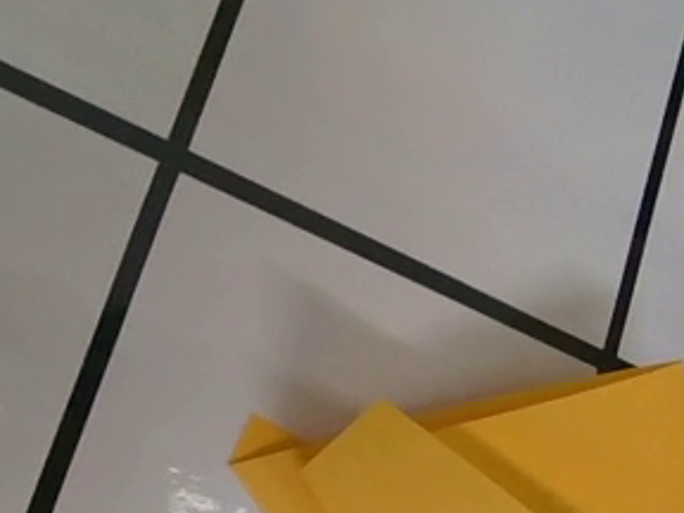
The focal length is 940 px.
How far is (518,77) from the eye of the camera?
7.47 inches

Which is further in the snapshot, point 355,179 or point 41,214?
point 355,179

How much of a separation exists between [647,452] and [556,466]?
0.019 meters

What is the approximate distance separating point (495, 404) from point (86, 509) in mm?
75

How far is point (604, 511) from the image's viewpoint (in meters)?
0.171

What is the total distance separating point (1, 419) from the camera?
5.37 inches

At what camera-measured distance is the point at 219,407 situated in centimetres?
15.4

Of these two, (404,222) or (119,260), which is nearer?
(119,260)

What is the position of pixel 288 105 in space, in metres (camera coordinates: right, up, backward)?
(-0.010, 0.026, -0.164)

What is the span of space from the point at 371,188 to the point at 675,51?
0.085 m

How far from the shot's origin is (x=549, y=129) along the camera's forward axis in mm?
193

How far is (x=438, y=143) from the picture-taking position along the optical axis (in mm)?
179

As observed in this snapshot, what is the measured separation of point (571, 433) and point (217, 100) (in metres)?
0.084

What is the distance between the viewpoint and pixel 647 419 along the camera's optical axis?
173mm

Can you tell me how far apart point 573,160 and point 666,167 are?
2.6 cm

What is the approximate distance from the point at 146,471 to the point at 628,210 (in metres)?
0.114

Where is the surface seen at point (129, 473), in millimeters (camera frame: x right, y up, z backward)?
(-34, -34, -146)

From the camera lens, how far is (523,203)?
188 mm

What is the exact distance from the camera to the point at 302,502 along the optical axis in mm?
156

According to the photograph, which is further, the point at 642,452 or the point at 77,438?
the point at 642,452

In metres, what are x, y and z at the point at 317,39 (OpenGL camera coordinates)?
(-0.005, 0.038, -0.168)
